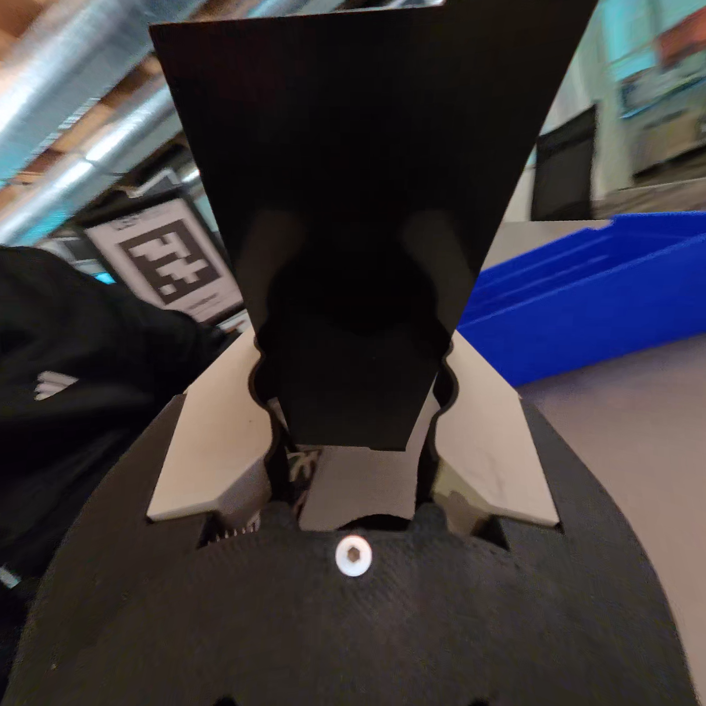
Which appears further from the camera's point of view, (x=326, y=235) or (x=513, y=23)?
(x=326, y=235)

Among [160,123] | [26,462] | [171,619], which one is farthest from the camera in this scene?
[160,123]

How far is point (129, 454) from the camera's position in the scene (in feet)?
0.231

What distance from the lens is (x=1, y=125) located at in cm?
223.1

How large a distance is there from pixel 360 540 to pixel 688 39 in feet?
19.523

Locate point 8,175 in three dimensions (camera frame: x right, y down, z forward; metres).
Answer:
(-3.069, -1.576, 2.637)

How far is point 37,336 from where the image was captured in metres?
0.289

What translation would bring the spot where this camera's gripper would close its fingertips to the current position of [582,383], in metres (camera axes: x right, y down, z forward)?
(0.241, 0.047, 0.160)

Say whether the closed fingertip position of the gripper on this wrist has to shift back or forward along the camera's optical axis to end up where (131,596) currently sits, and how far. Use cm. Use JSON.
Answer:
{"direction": "back", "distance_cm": 10.5}

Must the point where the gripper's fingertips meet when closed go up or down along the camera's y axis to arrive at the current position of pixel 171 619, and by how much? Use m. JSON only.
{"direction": "down", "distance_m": 0.053}

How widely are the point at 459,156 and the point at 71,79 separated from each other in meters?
3.547

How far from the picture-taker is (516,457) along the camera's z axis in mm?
71

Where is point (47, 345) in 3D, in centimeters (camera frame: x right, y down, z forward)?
(-30.2, -0.7, 29.2)

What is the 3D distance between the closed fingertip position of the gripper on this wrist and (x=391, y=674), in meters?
0.127

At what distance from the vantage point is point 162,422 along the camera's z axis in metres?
0.079

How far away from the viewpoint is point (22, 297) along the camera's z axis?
30.0 cm

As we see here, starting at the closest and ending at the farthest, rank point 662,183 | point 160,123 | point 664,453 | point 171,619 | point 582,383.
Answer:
1. point 171,619
2. point 664,453
3. point 582,383
4. point 160,123
5. point 662,183

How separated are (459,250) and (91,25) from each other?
3327 mm

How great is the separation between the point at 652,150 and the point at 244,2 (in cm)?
473.4

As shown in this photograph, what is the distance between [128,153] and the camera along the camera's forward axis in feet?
10.116

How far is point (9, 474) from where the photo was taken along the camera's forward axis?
229mm

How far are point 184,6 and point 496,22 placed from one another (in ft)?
10.799

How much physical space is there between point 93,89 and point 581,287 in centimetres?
361.2

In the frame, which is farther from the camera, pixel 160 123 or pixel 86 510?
pixel 160 123

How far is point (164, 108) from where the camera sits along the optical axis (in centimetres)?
276.5

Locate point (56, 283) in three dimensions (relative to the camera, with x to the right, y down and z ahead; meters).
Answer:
(-0.334, -0.078, 0.333)

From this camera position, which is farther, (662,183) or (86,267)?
(86,267)
